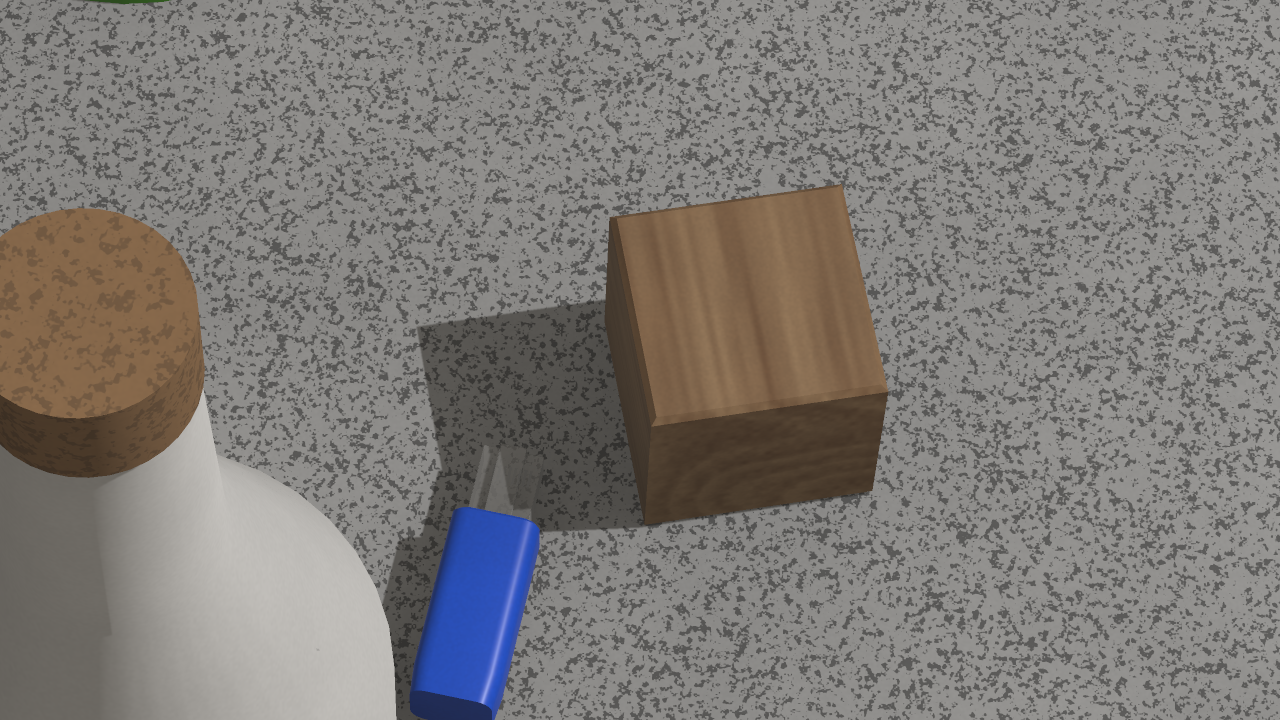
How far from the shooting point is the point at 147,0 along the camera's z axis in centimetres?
100.0

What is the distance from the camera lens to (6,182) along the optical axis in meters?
0.981

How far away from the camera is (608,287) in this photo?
3.126ft

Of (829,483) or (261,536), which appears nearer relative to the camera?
(261,536)

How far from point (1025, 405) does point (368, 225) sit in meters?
0.133

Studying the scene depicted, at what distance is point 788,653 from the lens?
940 millimetres

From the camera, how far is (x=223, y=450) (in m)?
0.956

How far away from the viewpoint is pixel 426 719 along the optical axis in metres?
0.931

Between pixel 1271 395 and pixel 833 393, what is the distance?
0.101 m

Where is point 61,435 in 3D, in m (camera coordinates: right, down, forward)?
(-0.073, 0.009, 0.627)

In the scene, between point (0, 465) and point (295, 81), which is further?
point (295, 81)

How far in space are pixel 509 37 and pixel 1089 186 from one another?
0.120m

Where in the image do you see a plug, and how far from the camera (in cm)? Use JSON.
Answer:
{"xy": [480, 592], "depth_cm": 92.8}

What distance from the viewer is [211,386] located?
96.2 centimetres

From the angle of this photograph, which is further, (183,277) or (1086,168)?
(1086,168)

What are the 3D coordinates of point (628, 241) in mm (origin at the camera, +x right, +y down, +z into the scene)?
(-2, -22, 929)

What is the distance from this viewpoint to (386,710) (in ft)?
2.392

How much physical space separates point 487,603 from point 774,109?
0.422 feet
